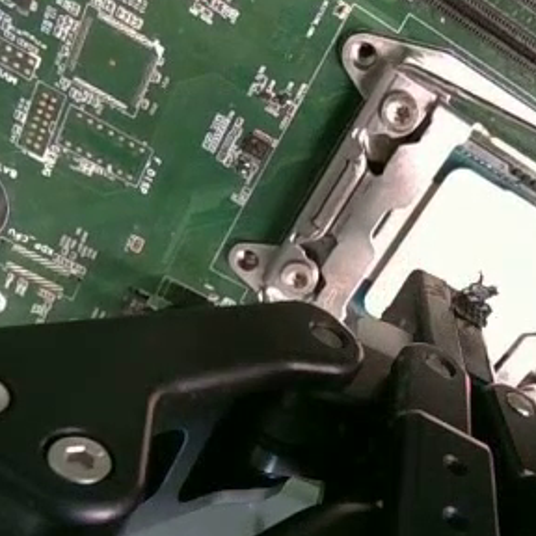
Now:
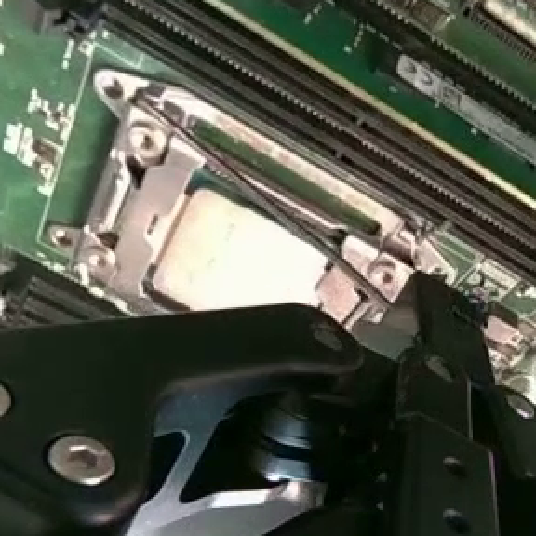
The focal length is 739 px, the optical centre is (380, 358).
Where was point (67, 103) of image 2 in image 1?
[299, 82]
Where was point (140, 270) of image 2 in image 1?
[349, 288]
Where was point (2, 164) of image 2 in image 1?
[194, 167]
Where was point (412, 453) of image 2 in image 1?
on the gripper
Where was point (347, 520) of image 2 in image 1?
on the gripper
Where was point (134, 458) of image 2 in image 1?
on the gripper
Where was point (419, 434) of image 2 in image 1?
on the gripper
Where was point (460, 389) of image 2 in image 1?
on the gripper
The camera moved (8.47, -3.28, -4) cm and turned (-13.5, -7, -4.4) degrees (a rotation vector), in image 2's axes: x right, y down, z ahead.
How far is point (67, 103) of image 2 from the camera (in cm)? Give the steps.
Same point in image 1: (299, 82)
Lens distortion: small
Corrected for the turn = (299, 82) rotated by (13.5, 7, 4.4) degrees = (417, -141)
Disparity in x = 417 - 67 = 350 px
Pixels from centre = 417 - 380 = 37 px
Depth = (focal length * move right - pixels from centre * move ahead) / disparity = (739 * 8.47 - 37 * (-4)) / 350 = (6259.33 - (-148)) / 350 = 6407.33 / 350 = 18.3 cm
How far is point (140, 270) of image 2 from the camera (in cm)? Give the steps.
Same point in image 1: (349, 288)
Lens distortion: small
Corrected for the turn = (349, 288) rotated by (13.5, 7, 4.4) degrees = (453, 106)
Disparity in x = 453 - 140 = 313 px
Pixels from centre = 453 - 380 = 73 px
Depth = (focal length * move right - pixels from centre * move ahead) / disparity = (739 * 8.47 - 73 * (-4)) / 313 = (6259.33 - (-292)) / 313 = 6551.33 / 313 = 20.9 cm
